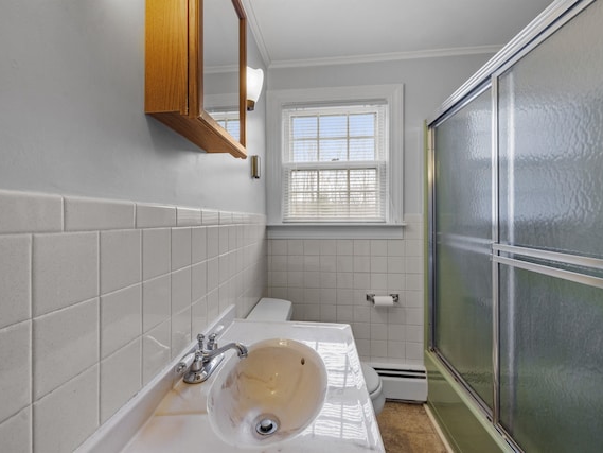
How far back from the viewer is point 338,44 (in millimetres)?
1899

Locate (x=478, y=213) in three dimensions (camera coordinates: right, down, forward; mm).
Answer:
(833, -60, 1440)

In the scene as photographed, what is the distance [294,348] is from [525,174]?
104 cm

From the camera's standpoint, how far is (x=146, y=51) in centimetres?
67

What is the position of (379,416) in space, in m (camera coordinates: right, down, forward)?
(0.47, 1.14, 1.80)

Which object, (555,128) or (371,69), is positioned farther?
(371,69)

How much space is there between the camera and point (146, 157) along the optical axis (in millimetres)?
686

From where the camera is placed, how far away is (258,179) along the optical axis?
1.85 meters

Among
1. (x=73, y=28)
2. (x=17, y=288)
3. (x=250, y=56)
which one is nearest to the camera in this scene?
(x=17, y=288)

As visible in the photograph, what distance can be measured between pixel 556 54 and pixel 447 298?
1264 millimetres

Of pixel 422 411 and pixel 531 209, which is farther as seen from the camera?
pixel 422 411

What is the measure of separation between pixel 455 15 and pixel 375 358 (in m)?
2.12

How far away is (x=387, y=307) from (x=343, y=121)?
1327 mm

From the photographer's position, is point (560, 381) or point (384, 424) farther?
point (384, 424)

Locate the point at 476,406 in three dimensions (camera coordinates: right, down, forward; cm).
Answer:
(80, 82, 139)

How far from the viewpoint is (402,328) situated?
79.9 inches

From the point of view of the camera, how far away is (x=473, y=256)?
150 centimetres

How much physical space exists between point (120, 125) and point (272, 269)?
63.5 inches

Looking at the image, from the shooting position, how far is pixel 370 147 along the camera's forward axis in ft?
6.94

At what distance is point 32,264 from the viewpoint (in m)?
0.39

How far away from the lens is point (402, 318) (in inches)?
80.0

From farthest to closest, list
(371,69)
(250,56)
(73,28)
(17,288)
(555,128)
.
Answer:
(371,69), (250,56), (555,128), (73,28), (17,288)

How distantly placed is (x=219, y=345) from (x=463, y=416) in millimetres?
1240
